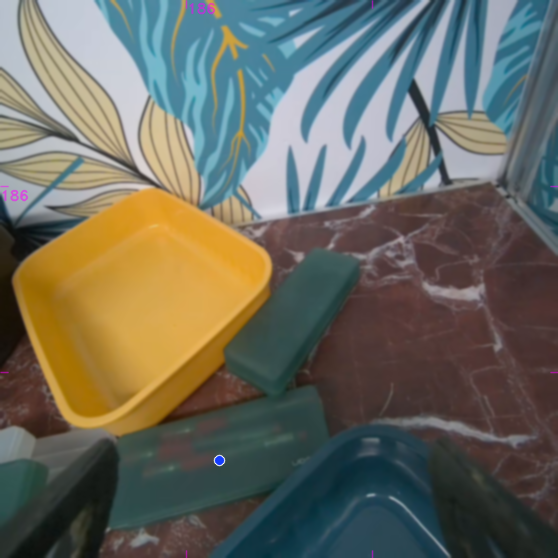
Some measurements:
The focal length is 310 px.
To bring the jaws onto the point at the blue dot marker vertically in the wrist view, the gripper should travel 16.9 cm down.
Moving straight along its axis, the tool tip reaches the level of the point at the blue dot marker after 11.4 cm.
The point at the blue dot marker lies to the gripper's left.
